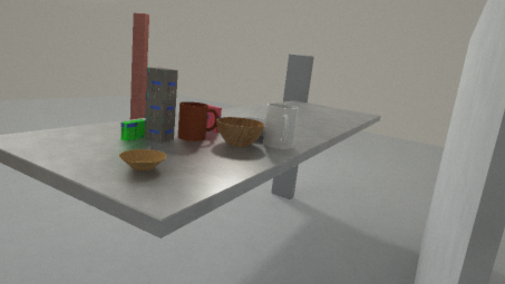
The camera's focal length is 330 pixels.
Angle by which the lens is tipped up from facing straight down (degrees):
76
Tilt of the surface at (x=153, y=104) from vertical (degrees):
0
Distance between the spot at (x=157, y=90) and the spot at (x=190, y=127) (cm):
13
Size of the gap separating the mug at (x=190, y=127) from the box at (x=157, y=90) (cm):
2
